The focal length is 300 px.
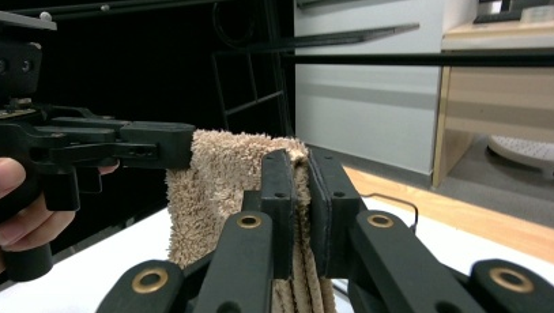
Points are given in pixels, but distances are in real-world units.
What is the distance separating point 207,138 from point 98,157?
59 millimetres

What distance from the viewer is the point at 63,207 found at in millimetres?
170

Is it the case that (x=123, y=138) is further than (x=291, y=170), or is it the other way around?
(x=123, y=138)

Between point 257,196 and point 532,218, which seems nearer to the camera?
point 257,196

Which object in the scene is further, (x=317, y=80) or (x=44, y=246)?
(x=317, y=80)

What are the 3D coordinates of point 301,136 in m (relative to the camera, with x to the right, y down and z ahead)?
(0.164, -0.134, 2.008)

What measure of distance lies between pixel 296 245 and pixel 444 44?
4.574 ft

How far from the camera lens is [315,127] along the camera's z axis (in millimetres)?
1892

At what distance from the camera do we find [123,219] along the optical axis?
59.06 inches

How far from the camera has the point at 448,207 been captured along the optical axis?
1.542 feet

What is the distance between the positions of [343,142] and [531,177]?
0.936m

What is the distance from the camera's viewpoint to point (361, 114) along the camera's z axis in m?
1.627

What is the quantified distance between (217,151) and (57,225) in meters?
0.122

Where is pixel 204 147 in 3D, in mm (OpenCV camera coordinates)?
(-41, -5, 167)

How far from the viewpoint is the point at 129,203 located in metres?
1.499

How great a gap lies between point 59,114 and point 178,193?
97 mm

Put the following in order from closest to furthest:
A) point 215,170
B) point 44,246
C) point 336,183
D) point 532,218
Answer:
point 336,183 < point 215,170 < point 44,246 < point 532,218

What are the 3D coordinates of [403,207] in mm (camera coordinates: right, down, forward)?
(204, 82, 481)

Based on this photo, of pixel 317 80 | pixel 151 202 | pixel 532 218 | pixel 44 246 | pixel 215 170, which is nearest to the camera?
pixel 215 170

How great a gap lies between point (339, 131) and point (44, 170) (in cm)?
170.3

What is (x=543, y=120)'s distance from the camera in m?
1.128

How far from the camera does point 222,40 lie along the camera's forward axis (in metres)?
1.454

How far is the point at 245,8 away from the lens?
1472 millimetres
